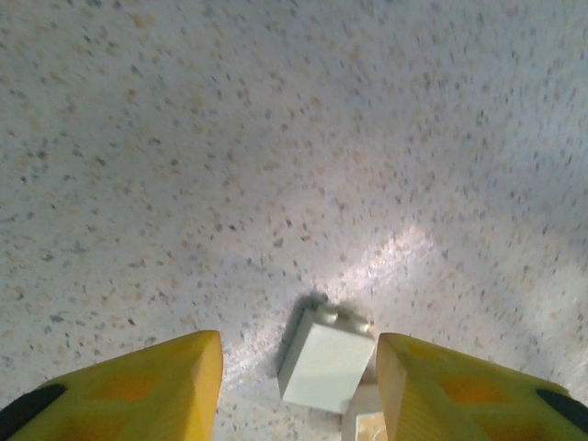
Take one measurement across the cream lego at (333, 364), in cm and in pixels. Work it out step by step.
Actual size ≈ 3.5 cm
Edge pixels: (289, 344), (361, 377)
Size in the image = √((361 - 289)² + (377 - 344)²) = 79 px
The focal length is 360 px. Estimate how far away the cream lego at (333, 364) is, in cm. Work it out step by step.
Depth = focal length × actual size / size in the image = 360 × 3.5 / 79 = 15.9 cm
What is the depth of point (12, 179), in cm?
13.4
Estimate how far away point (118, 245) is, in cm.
14.6
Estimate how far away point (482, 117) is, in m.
0.16
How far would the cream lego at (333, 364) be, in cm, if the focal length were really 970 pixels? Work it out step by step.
Depth = focal length × actual size / size in the image = 970 × 3.5 / 79 = 43.0 cm
